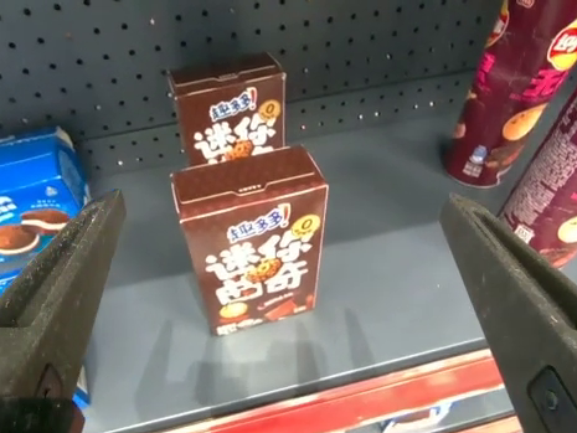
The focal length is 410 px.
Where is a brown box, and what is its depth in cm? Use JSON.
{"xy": [248, 200], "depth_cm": 25.7}
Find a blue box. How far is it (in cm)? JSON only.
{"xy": [9, 190], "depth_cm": 36.3}
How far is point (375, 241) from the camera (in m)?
0.398
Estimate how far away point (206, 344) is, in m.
0.339
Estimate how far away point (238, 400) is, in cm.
31.0
